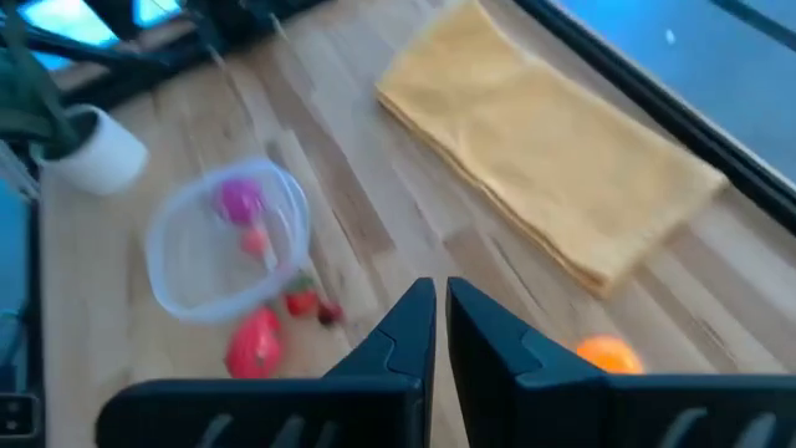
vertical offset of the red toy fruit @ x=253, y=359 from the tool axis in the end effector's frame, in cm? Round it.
19 centimeters down
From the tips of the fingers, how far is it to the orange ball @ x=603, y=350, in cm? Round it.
About 29 centimeters
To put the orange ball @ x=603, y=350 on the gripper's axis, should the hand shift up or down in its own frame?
Down
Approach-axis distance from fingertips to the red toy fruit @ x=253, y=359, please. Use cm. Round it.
About 21 centimeters
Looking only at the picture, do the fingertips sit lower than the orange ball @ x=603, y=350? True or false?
False
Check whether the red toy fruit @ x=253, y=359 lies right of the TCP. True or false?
False
